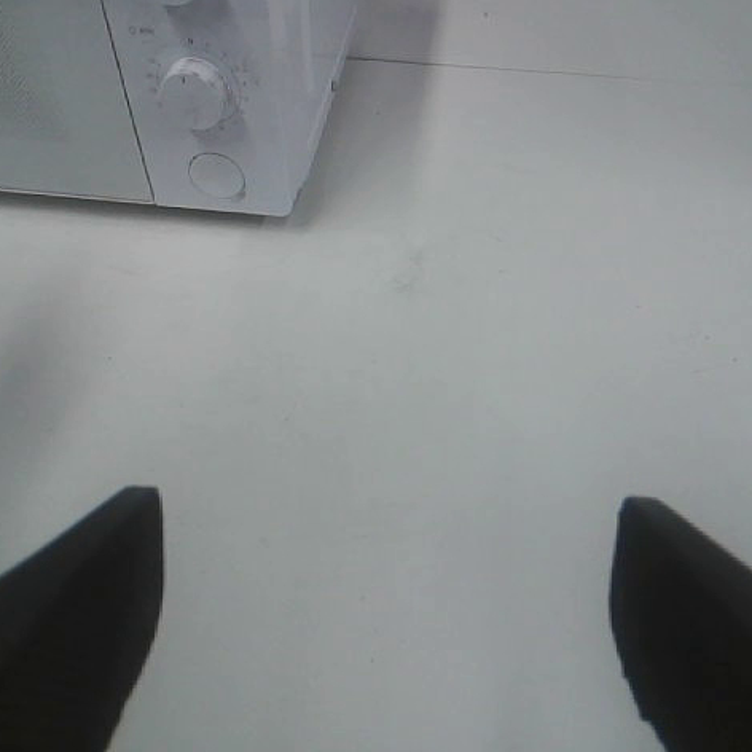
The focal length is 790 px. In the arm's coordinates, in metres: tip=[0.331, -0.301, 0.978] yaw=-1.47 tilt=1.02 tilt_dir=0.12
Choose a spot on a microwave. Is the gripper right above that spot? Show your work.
Microwave: pixel (176, 97)
Spot straight below the gripper: below the picture
Gap right in the picture ≈ -0.122 m
Gap up in the picture ≈ 0.340 m
Picture right, in the arm's axes = (cos(yaw), sin(yaw)) = (cos(-1.47), sin(-1.47)) = (0.101, -0.995)
Picture up, in the arm's axes = (-sin(yaw), cos(yaw)) = (0.995, 0.101)
Move = gap right * picture right + gap up * picture up = -0.122 * (0.101, -0.995) + 0.340 * (0.995, 0.101) = (0.326, 0.156) m
Goal = tip + move = (0.331, -0.301) + (0.326, 0.156) = (0.657, -0.145) m
Distance to move = sqrt(0.326^2 + 0.156^2) = 0.361 m
Lined up (within 0.02 m)? 0.361 >= 0.02, so no
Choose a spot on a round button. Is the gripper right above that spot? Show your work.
Round button: pixel (217, 177)
Spot straight below the gripper: below the picture
Gap right in the picture ≈ -0.113 m
Gap up in the picture ≈ 0.348 m
Picture right, in the arm's axes = (cos(yaw), sin(yaw)) = (cos(-1.47), sin(-1.47)) = (0.101, -0.995)
Picture up, in the arm's axes = (-sin(yaw), cos(yaw)) = (0.995, 0.101)
Move = gap right * picture right + gap up * picture up = -0.113 * (0.101, -0.995) + 0.348 * (0.995, 0.101) = (0.335, 0.148) m
Goal = tip + move = (0.331, -0.301) + (0.335, 0.148) = (0.666, -0.153) m
Distance to move = sqrt(0.335^2 + 0.148^2) = 0.366 m
Lined up (within 0.02 m)? 0.366 >= 0.02, so no
